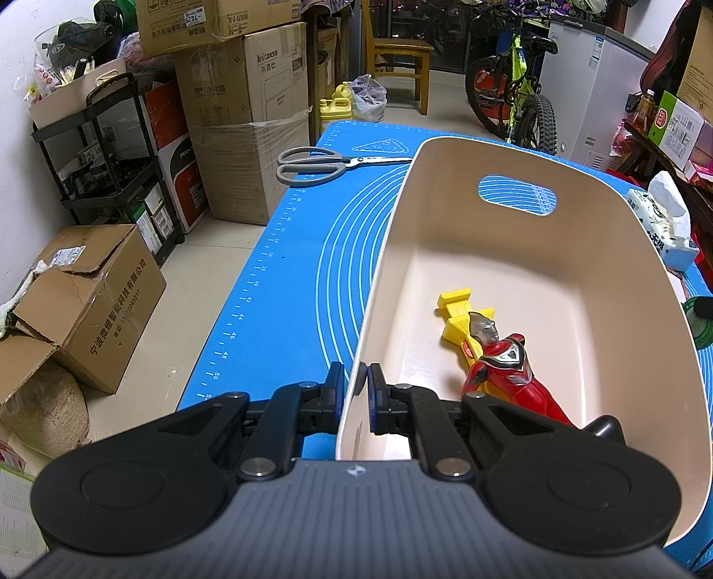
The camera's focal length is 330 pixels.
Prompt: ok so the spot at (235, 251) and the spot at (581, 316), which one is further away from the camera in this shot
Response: The spot at (235, 251).

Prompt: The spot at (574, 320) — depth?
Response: 27.7cm.

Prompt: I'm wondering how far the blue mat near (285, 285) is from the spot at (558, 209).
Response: 27.3cm.

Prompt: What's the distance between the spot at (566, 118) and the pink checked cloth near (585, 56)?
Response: Not visible.

